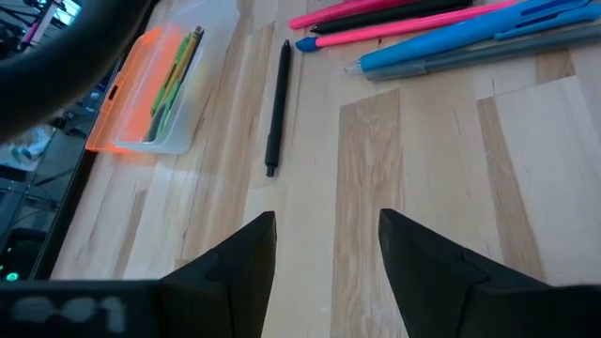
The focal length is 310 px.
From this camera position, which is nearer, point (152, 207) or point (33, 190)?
point (152, 207)

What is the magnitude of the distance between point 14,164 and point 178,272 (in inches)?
164.42

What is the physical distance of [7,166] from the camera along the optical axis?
3019 millimetres

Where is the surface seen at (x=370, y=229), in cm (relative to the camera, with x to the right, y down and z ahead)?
(4.1, 3.4, 18.2)

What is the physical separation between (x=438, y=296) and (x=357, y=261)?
0.372ft

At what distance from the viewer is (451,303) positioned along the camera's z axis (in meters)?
0.064

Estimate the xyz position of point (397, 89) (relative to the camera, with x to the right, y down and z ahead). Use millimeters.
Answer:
(65, -56, 207)

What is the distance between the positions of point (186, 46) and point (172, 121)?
0.164 meters

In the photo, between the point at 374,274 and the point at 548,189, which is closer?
the point at 548,189

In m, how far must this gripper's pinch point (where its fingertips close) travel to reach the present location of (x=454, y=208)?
0.085

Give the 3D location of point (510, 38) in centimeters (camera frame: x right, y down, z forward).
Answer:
(11.9, -7.7, 17.3)

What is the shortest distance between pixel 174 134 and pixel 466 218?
29.2cm

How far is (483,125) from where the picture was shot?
165 mm

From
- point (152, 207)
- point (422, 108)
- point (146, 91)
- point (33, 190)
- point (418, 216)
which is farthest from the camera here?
point (33, 190)

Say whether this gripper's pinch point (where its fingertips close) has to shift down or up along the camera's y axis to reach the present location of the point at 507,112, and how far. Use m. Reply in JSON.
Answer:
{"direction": "up", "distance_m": 0.051}

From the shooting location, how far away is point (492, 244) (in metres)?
0.143

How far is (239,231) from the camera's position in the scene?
87mm

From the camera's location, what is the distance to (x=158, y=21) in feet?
2.006

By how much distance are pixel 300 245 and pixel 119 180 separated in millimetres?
346

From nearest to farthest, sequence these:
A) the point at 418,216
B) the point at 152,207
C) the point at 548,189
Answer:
the point at 548,189
the point at 418,216
the point at 152,207

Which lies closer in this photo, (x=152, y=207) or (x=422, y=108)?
(x=422, y=108)

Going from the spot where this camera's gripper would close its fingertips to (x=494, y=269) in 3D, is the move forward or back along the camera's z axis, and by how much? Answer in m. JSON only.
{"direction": "back", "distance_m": 0.046}

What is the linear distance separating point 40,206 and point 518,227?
355.6 centimetres

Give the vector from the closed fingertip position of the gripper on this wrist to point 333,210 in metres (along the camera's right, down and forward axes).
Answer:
(0.011, 0.007, 0.092)

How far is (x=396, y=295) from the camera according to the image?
92 millimetres

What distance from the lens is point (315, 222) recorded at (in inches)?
8.15

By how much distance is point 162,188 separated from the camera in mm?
350
